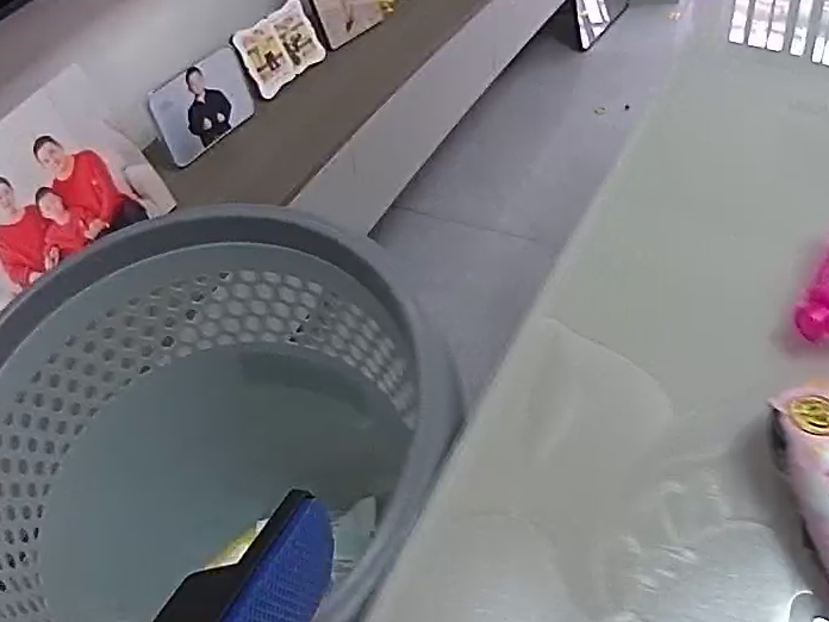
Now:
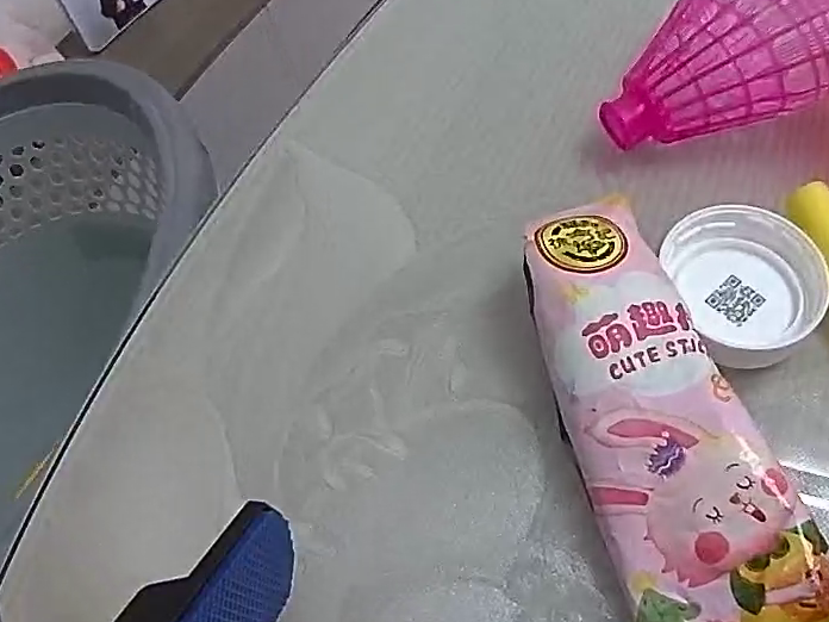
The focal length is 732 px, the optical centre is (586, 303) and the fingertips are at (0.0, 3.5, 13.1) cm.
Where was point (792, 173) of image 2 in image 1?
out of view
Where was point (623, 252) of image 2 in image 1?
out of view
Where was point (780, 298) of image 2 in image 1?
out of view
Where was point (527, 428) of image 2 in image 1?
[774, 539]
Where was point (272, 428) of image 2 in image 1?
[591, 546]
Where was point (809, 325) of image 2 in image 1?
out of view
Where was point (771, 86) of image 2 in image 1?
out of view
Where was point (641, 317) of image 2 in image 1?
out of view
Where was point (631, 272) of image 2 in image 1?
out of view
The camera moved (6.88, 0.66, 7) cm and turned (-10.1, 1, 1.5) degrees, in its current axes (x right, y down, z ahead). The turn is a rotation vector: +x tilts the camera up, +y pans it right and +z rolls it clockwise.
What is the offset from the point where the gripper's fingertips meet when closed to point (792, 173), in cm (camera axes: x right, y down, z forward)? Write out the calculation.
Match in image 1: out of view, so can't triangulate
Depth by eye ~ 20.0 cm
Right of the camera ~ 5.8 cm
Down from the camera ~ -3.7 cm
From the fingertips = (right, down, depth) - fingertips = (5.8, -3.7, 20.0) - (0.0, 3.5, 13.1) = (5.8, -7.2, 6.9) cm
Would the fingertips close on that exact spot? no
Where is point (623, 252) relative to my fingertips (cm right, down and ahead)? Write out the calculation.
Match in image 1: out of view, so can't triangulate
Depth by eye ~ 15.2 cm
Right of the camera = (x - centre x) * depth / focal length = (623 - 586) * 15.2 / 732 = 0.8 cm
Down from the camera = (y - centre y) * depth / focal length = (252 - 303) * 15.2 / 732 = -1.1 cm
From the fingertips = (right, down, depth) - fingertips = (0.8, -1.1, 15.2) - (0.0, 3.5, 13.1) = (0.8, -4.6, 2.1) cm
Would the fingertips close on that exact spot? no
